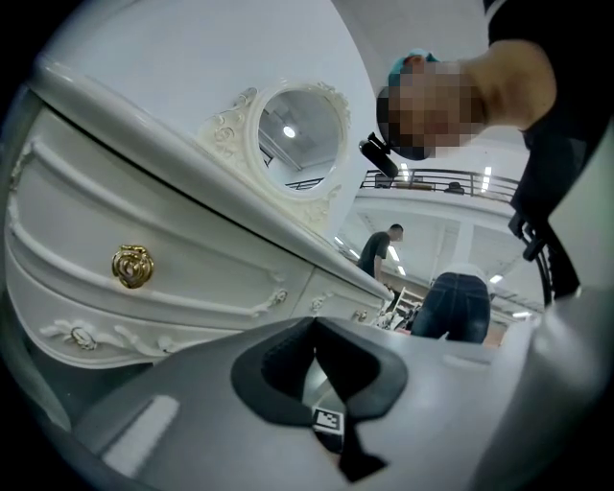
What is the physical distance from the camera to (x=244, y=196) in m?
0.106

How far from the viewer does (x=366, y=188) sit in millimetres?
3036

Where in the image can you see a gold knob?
(133, 266)

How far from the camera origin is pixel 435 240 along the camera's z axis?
107.37 inches

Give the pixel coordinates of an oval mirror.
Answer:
(298, 139)

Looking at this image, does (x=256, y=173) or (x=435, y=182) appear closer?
(x=256, y=173)

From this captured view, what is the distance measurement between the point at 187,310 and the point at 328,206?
0.699 m

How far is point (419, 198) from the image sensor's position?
2.190 metres

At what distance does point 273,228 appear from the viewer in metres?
0.137

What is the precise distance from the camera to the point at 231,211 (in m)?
0.108

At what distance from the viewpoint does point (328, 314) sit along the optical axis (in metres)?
0.271

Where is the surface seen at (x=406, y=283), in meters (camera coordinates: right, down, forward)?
(4.012, 1.506, 5.241)

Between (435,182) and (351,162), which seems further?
(435,182)

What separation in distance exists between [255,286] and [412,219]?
320.8cm

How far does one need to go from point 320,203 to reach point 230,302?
61.7 centimetres

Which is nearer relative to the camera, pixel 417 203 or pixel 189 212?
pixel 189 212

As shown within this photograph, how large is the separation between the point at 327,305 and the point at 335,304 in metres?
0.022

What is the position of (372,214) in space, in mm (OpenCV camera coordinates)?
(1491, -767, 3191)

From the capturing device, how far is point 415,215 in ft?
7.533
